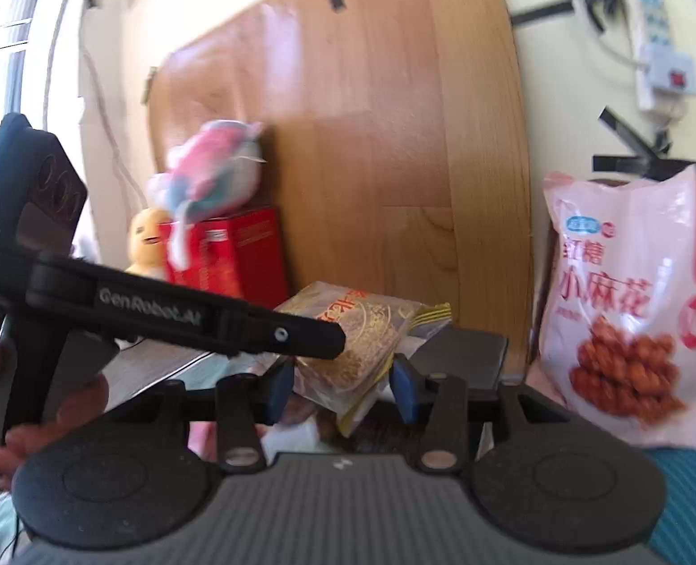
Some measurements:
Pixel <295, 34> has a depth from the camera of 369 mm.
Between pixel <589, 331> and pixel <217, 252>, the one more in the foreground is pixel <589, 331>.
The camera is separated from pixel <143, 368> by 421 mm.
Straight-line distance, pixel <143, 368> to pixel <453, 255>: 463 mm.
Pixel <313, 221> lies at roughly 468 mm from the camera.
